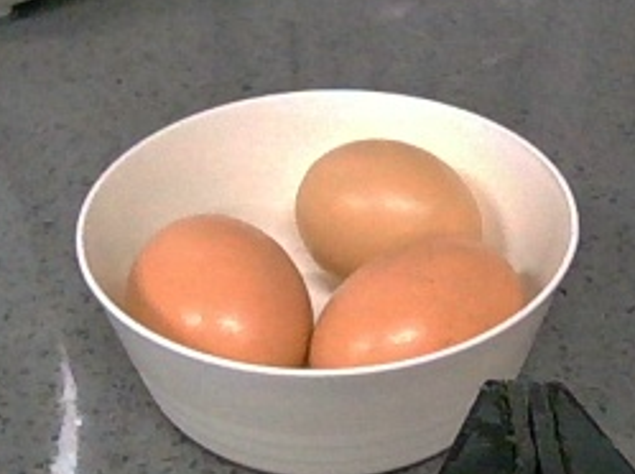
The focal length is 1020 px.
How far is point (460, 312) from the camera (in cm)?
22.0
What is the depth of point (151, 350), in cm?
20.6
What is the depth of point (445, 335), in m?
0.216
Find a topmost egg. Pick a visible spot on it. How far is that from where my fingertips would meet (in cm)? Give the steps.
Where the fingertips would meet: at (497, 411), depth ≈ 10.0 cm
Topmost egg: at (373, 197), depth ≈ 26.3 cm
Forward = object depth − fingertip depth = 26.3 − 10.0 = 16.3 cm
Right of the fingertips ≈ -1.9 cm
Down from the fingertips ≈ -1.9 cm
Straight-line distance = √(forward² + right² + down²) = √(16.3² + (-1.9)² + (-1.9)²) = 16.5 cm
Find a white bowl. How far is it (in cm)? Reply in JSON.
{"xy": [238, 159], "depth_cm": 28.6}
